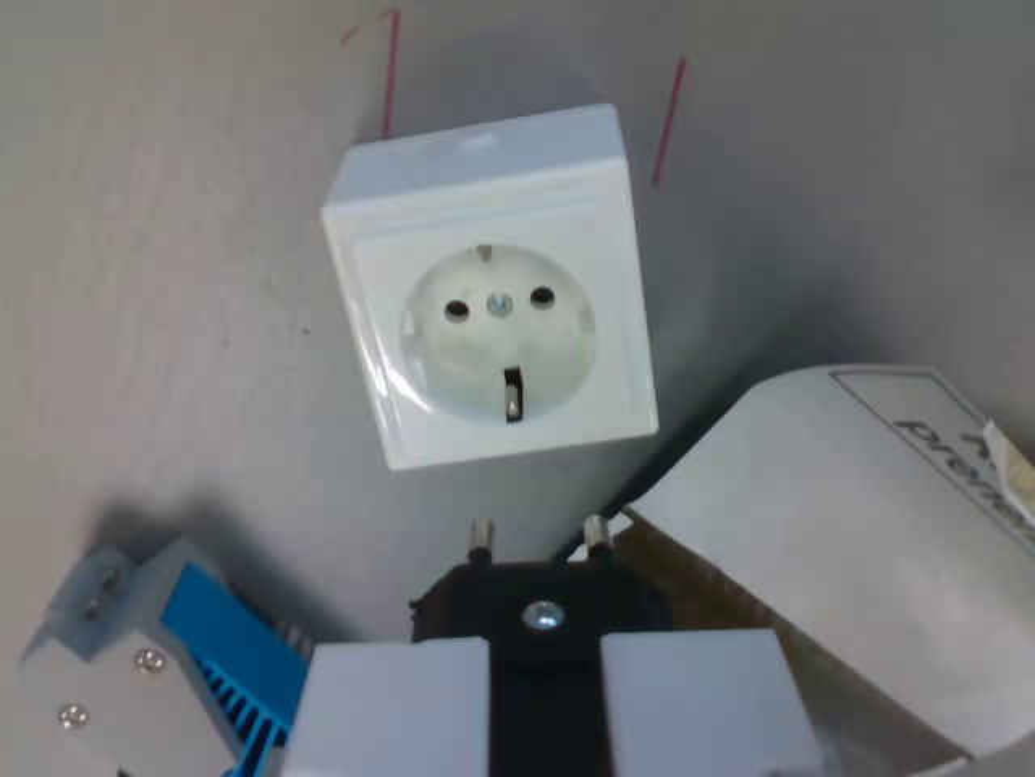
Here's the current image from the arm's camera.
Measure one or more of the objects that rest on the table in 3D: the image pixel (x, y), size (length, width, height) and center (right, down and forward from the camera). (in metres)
- white power socket: [489, 277]; [0.061, 0.058, 0.052]; [-0.004, -0.025, 0.220] m

